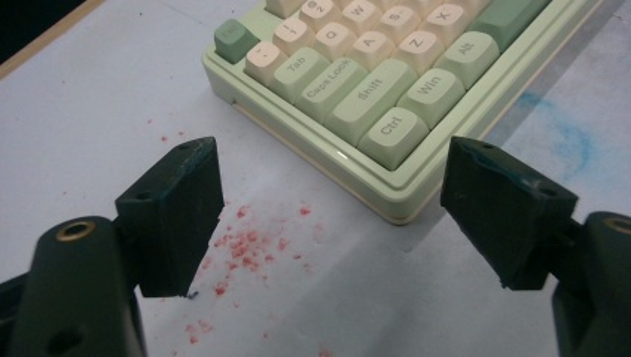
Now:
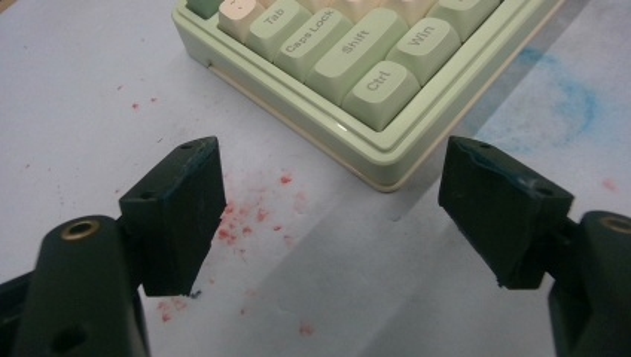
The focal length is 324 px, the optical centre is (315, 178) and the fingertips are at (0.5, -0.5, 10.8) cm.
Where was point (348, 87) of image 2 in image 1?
[364, 130]
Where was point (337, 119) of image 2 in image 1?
[352, 158]
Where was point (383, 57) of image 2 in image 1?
[394, 104]
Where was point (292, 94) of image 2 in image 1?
[311, 134]
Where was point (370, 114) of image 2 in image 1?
[384, 155]
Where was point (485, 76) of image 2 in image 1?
[489, 120]
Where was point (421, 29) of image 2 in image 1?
[429, 78]
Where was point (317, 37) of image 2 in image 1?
[335, 84]
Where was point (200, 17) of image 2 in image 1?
[227, 61]
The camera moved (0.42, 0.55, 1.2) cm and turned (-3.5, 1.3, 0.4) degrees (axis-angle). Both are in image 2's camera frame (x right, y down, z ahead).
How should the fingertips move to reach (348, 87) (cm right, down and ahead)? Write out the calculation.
Same point in image 1: (364, 130)
Lens distortion: small
Corrected for the turn = (364, 130) rotated by (3.5, -1.3, -0.4) degrees = (357, 109)
Disparity in y = 109 - 87 = 22 px
Pixels from centre = 109 - 178 = -69 px
Depth = (focal length × move down - pixels from centre × move ahead) / disparity = (324 × 0.55 - (-69) × 1.2) / 22 = (178.2 - (-82.8)) / 22 = 261 / 22 = 11.9 cm
Right of the camera = (x - centre x) × depth / focal length = (348 - 315) × 11.9 / 324 = 1.2 cm
Down from the camera = (y - centre y) × depth / focal length = (87 - 178) × 11.9 / 324 = -3.3 cm
From the fingertips = (right, down, depth) - fingertips = (1.2, -3.3, 11.9) - (0.5, -0.5, 10.8) = (0.7, -2.8, 1.1) cm
Between the fingers? no
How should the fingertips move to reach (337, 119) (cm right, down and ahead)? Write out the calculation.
Same point in image 1: (352, 158)
Lens distortion: small
Corrected for the turn = (352, 158) rotated by (3.5, -1.3, -0.4) degrees = (345, 138)
Disparity in y = 138 - 119 = 19 px
Pixels from centre = 138 - 178 = -40 px
Depth = (focal length × move down - pixels from centre × move ahead) / disparity = (324 × 0.55 - (-40) × 1.2) / 19 = (178.2 - (-48)) / 19 = 226.2 / 19 = 11.9 cm
Right of the camera = (x - centre x) × depth / focal length = (337 - 315) × 11.9 / 324 = 0.8 cm
Down from the camera = (y - centre y) × depth / focal length = (119 - 178) × 11.9 / 324 = -2.2 cm
From the fingertips = (right, down, depth) - fingertips = (0.8, -2.2, 11.9) - (0.5, -0.5, 10.8) = (0.3, -1.7, 1.1) cm
Between the fingers? no
